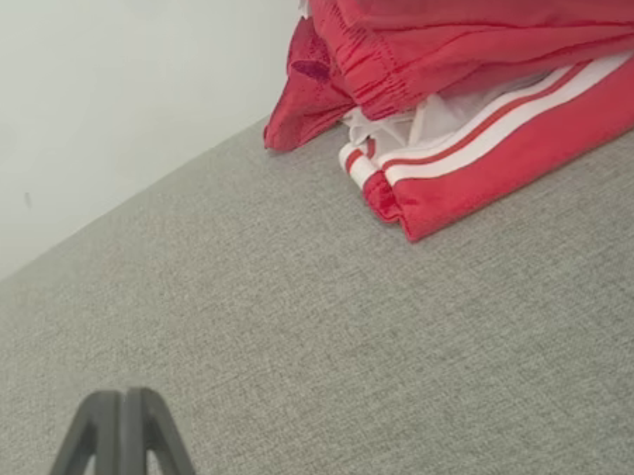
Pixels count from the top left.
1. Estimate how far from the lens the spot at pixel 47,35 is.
56.8 centimetres
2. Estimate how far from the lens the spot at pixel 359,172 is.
29.6 centimetres
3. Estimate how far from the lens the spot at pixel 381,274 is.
26.7 centimetres
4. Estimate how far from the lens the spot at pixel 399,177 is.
28.6 centimetres
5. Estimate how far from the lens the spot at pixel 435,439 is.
20.1 centimetres
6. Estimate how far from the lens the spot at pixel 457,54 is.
29.1 centimetres
